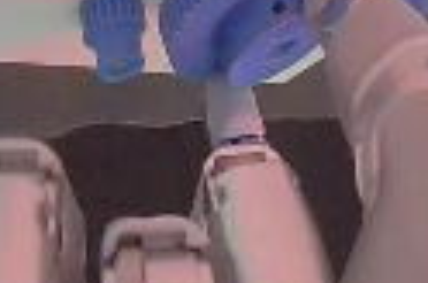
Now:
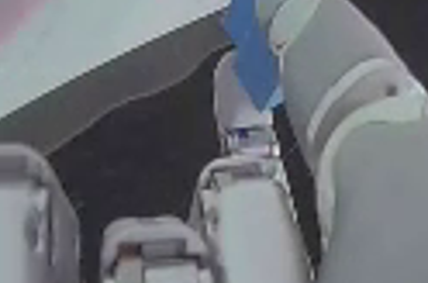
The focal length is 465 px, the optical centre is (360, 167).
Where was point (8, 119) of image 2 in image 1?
out of view
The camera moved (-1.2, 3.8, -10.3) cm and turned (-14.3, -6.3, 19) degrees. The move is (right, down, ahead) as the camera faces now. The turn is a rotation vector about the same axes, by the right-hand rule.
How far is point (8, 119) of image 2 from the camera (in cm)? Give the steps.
In image 1: out of view, so can't triangulate
Depth ≈ 17.0 cm
